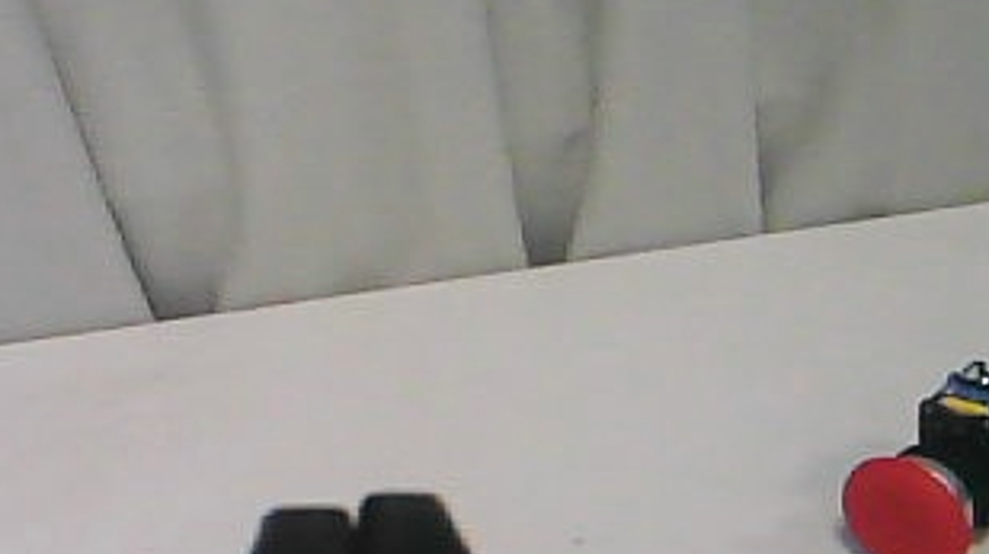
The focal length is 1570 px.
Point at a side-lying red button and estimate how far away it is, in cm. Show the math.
Location: (904, 513)
Endpoints: (843, 518), (971, 518)
Apparent size = 971 - 843 = 128 px
Physical size ≈ 3.6 cm
Depth = focal length · physical size / apparent size = 1570 · 3.6 / 128 = 44.2 cm
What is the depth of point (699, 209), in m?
0.673
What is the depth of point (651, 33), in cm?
63.3
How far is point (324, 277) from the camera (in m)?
0.683
